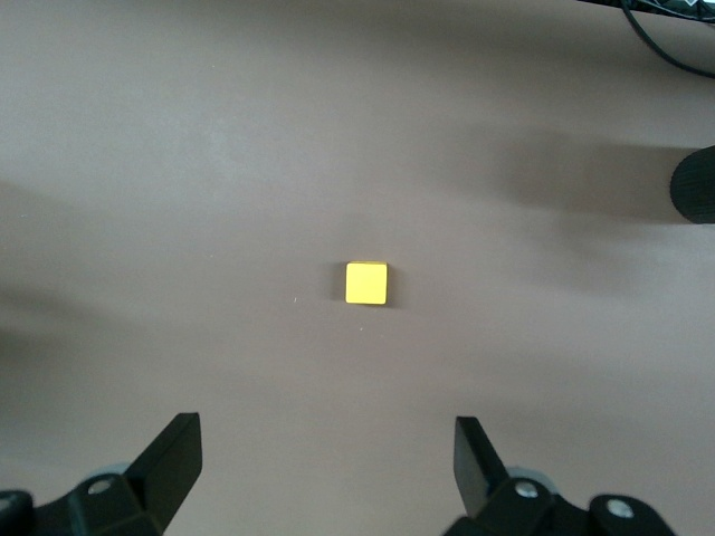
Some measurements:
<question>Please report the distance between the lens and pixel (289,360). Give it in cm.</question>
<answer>59.7 cm</answer>
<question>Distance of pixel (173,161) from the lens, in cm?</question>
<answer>58.4 cm</answer>
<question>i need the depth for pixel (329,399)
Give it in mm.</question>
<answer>598 mm</answer>
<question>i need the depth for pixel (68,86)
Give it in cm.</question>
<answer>58.4 cm</answer>
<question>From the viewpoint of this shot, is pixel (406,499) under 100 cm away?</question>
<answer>yes</answer>
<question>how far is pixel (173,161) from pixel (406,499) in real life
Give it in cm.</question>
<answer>56.8 cm</answer>
